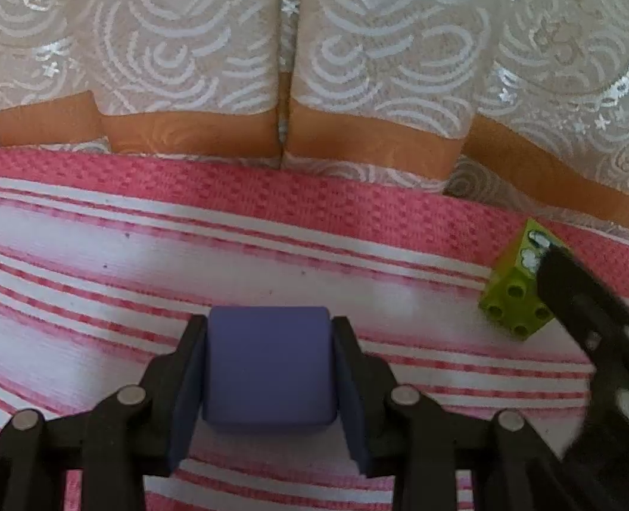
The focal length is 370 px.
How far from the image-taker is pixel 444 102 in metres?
0.142

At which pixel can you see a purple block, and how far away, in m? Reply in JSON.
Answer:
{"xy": [268, 367], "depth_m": 0.103}

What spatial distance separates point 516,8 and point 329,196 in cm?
14.0

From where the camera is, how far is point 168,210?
0.516ft

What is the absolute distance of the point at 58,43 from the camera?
0.121 metres

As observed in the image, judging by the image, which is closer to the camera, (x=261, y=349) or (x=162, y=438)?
(x=162, y=438)

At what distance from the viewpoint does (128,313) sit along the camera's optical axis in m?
0.125

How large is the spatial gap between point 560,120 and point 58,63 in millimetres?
270

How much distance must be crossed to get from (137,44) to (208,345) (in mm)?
124

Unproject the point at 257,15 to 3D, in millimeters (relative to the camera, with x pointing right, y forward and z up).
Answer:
(-19, 116, 91)

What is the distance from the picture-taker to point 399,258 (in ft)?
0.541

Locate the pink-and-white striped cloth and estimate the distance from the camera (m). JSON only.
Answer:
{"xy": [40, 282], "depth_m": 0.122}

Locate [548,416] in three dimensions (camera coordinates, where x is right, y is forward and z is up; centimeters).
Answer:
(10.8, 12.8, -7.3)

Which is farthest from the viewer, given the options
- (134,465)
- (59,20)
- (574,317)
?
(59,20)

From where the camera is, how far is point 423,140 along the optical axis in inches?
6.44

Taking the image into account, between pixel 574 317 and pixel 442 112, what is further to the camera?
pixel 442 112

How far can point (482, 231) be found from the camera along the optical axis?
0.187 metres

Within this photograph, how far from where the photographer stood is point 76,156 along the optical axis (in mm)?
167

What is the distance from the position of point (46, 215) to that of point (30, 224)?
10 millimetres
